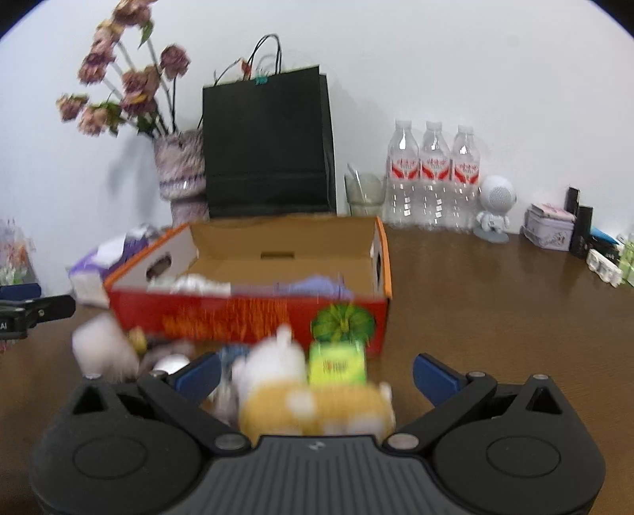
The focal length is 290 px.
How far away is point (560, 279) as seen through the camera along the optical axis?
0.387 metres

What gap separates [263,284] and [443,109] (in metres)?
0.498

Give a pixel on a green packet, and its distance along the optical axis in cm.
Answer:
(337, 363), 25.1 cm

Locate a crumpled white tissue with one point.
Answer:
(197, 283)

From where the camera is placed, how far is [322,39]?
45.8 cm

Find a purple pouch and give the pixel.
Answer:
(312, 287)

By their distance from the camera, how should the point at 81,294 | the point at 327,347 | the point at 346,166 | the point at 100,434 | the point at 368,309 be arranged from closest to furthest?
the point at 100,434
the point at 368,309
the point at 327,347
the point at 81,294
the point at 346,166

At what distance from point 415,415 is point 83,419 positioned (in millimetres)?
231

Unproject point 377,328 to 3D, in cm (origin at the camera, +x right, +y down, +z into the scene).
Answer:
(5.3, 3.8, 25.9)

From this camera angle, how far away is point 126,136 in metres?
0.653

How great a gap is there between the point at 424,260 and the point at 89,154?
1.059 meters

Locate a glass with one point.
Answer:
(365, 194)

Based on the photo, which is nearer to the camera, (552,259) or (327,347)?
(327,347)

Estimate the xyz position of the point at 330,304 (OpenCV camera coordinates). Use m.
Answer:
(0.011, 0.016, 0.252)

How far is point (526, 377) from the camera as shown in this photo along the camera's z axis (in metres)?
0.231

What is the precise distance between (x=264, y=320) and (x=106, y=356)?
0.567ft

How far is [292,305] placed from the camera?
25.8 centimetres

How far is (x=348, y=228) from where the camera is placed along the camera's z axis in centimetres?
45.0

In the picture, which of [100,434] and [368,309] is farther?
[368,309]

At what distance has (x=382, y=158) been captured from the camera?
576 millimetres

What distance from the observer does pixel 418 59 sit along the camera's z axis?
1.450ft

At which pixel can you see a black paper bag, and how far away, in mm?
(269, 147), 502 mm
